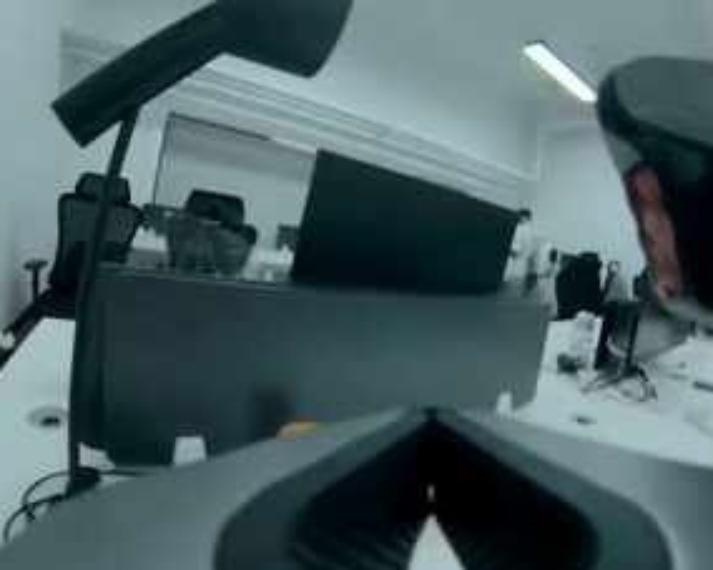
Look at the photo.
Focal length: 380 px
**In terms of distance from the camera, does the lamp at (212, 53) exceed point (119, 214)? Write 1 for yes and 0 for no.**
0

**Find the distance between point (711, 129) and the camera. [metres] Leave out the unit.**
0.093

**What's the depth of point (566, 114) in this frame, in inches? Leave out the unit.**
162.4

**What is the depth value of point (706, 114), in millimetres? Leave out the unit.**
92

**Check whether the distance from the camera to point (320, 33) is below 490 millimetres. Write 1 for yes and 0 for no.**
1

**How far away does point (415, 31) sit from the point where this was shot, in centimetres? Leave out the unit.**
343.2

